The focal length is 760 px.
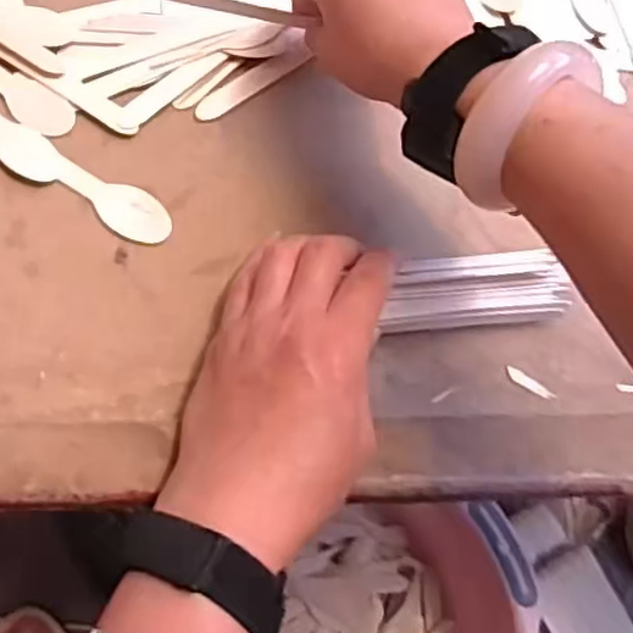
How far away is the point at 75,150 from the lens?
0.419 meters

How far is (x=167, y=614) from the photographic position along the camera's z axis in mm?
299

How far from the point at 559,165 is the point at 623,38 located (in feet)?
0.880

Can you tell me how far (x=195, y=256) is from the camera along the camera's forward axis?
42.0cm

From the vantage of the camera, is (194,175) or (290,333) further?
(194,175)

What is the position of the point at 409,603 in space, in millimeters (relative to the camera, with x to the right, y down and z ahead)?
(75, 254, 831)

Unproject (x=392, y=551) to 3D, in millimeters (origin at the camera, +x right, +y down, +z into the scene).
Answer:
(62, 214, 840)

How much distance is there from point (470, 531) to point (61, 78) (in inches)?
21.61

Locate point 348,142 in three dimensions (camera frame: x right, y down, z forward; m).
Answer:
(0.018, -0.108, 0.465)

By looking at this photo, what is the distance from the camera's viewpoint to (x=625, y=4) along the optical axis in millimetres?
525

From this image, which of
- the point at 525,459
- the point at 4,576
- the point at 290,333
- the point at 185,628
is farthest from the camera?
the point at 4,576

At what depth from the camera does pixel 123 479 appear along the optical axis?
0.368 meters

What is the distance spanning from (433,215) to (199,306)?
15.0cm

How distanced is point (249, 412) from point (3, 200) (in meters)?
0.185

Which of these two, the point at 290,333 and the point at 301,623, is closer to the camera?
the point at 290,333

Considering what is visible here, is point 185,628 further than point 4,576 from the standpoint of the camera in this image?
No

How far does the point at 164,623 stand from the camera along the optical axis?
297mm

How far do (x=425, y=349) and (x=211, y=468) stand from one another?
0.149 meters

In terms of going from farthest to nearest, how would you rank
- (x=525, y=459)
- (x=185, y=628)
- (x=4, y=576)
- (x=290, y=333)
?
(x=4, y=576) → (x=525, y=459) → (x=290, y=333) → (x=185, y=628)

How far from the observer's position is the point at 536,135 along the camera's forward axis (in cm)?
31.0

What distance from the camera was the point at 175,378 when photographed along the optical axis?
0.394 metres

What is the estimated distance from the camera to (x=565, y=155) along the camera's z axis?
1.005ft

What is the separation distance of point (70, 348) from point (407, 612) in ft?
1.775
